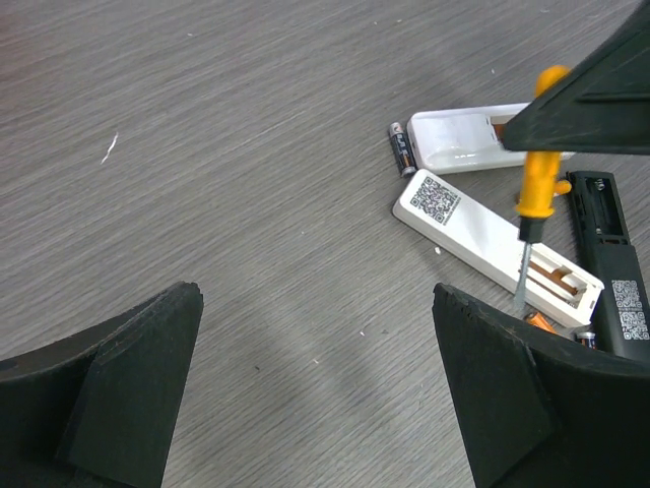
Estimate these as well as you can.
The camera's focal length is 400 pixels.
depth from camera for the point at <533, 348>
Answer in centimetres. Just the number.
8.5
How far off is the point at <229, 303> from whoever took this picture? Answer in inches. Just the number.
9.9
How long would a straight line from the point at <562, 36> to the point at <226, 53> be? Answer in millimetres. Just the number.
299
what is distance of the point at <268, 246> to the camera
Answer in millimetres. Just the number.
267
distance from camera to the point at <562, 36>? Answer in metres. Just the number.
0.358
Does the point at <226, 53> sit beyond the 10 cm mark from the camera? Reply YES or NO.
YES
